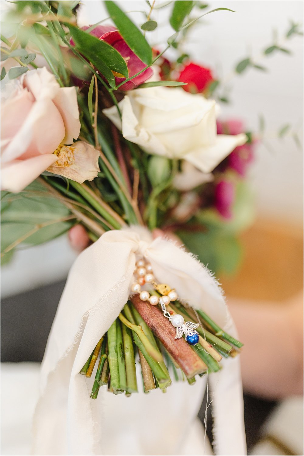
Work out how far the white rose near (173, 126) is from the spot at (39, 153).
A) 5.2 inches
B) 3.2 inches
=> B
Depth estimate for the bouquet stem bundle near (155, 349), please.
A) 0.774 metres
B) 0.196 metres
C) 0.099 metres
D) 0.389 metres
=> B
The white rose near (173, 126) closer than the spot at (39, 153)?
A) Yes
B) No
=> B
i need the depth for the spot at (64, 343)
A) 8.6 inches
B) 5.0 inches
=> A
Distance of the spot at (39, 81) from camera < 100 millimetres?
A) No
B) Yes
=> A
